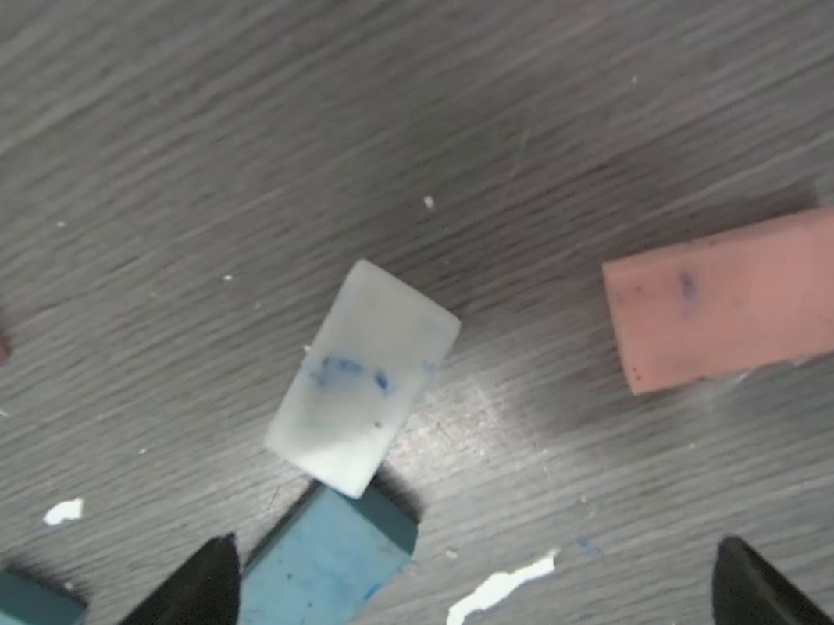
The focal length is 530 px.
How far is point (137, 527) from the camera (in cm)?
13.5
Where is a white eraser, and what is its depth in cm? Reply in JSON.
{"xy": [365, 374], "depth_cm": 11.0}
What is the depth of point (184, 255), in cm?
11.5
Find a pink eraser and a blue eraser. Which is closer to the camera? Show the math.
Pink eraser: at (734, 303), depth: about 9.9 cm
Blue eraser: at (326, 573), depth: about 12.2 cm
Comparison: 9.9 < 12.2
Answer: pink eraser
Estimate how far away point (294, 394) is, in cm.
11.1
